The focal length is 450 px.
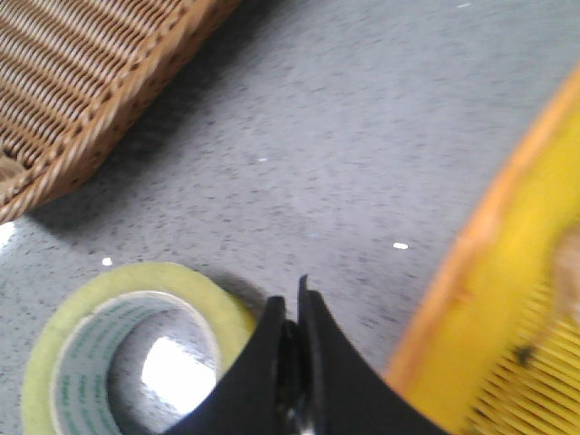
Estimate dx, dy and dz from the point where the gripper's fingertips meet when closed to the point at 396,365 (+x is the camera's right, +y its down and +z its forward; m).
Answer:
(0.041, 0.031, 0.063)

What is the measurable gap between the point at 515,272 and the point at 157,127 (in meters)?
0.232

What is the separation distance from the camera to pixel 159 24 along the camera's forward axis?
12.43 inches

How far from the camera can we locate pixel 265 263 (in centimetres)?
26.7

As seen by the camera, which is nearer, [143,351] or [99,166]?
[143,351]

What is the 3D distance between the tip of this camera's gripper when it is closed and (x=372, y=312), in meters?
0.144

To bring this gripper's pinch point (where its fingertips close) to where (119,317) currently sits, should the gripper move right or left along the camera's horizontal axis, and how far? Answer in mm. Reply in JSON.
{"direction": "left", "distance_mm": 93}

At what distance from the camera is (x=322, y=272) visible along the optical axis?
26.1 centimetres

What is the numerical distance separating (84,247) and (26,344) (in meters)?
0.064

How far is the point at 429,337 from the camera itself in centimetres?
18.5

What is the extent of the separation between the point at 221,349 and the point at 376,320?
9.1cm

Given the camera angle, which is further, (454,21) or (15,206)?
(454,21)

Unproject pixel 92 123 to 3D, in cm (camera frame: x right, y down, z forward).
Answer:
(-10.0, -4.3, 23.1)

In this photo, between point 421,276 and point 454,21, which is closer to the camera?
point 421,276

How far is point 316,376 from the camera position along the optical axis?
0.077 meters

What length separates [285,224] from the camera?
27.4 cm

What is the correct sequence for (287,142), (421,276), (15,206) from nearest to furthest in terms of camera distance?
1. (15,206)
2. (421,276)
3. (287,142)

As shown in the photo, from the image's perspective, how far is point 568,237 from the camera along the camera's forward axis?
22.2cm

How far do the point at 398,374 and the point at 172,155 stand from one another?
196 millimetres

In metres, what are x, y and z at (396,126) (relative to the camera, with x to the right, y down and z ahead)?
(0.070, -0.052, 0.287)

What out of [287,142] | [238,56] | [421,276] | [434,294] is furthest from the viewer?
[238,56]

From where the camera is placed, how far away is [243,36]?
1.045ft

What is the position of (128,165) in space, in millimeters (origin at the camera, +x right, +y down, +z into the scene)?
(-105, -28, 297)

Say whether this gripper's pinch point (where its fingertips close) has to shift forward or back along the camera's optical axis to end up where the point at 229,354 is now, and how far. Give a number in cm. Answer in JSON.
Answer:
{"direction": "forward", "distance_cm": 8.9}

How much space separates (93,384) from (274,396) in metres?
0.211

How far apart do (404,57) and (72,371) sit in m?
0.272

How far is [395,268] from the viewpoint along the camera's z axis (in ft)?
0.845
